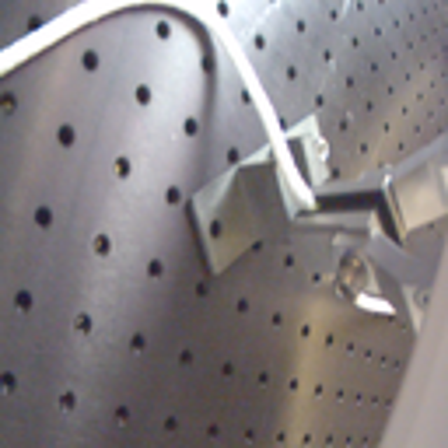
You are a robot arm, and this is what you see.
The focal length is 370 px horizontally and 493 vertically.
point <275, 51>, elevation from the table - 0 inches.
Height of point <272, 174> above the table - 1 inch.
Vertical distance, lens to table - 6 inches.
